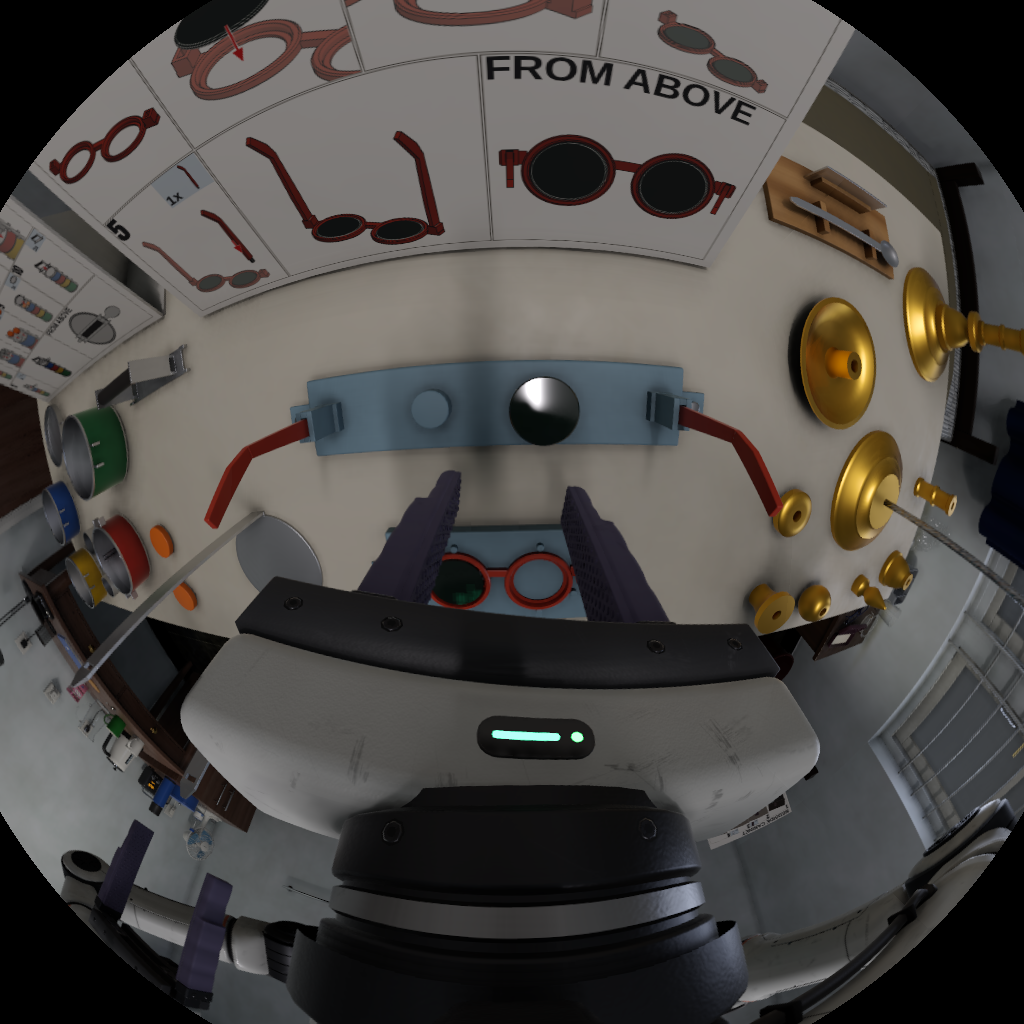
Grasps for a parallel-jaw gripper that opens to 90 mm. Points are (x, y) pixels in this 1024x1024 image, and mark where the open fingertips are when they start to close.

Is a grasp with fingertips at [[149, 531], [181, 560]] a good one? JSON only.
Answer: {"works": true}

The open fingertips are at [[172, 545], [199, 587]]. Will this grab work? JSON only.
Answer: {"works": false, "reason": "finger_hits_object"}

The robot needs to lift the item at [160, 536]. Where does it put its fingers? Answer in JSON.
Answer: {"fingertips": [[153, 517], [176, 561]]}

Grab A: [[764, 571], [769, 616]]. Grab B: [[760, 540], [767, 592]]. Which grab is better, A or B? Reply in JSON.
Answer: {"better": "A", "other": "finger_hits_object"}

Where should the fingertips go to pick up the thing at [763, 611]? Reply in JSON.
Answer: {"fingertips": [[739, 620], [784, 575]]}

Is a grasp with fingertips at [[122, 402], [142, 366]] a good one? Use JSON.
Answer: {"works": false, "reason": "too_narrow"}

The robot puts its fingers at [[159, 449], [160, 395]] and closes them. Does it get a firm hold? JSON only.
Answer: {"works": false, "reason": "misses"}

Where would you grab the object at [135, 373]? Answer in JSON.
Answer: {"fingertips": [[132, 354], [140, 410]]}

